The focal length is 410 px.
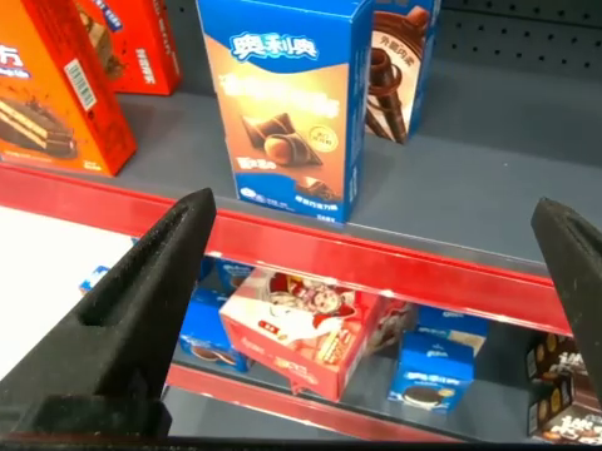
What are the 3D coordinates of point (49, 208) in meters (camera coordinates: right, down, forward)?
(-0.206, -0.014, 0.357)

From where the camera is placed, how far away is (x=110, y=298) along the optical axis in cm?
8.8

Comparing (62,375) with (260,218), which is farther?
(260,218)

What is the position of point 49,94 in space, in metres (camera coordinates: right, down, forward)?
(-0.165, -0.087, 0.288)

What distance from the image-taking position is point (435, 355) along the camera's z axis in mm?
516

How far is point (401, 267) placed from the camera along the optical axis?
28.6 centimetres

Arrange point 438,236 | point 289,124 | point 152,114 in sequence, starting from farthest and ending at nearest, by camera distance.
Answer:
1. point 152,114
2. point 438,236
3. point 289,124

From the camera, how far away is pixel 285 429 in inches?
35.61

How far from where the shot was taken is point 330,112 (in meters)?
0.23

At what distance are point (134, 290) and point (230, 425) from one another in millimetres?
984

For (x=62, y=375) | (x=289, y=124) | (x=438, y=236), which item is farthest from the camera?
(x=438, y=236)

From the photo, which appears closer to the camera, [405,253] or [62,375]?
[62,375]

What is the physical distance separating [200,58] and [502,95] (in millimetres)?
326

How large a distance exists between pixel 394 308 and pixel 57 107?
449 mm

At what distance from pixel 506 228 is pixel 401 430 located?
41.4 cm

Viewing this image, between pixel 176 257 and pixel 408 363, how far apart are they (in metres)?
0.48

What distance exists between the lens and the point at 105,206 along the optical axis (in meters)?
0.34

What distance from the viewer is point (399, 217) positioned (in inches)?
11.85

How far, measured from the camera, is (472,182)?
323 mm

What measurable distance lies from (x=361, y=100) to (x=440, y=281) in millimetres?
136

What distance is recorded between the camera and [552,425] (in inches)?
20.09

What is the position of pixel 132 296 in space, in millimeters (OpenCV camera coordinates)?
(-35, 15, 89)

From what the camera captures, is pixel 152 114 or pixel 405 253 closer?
pixel 405 253
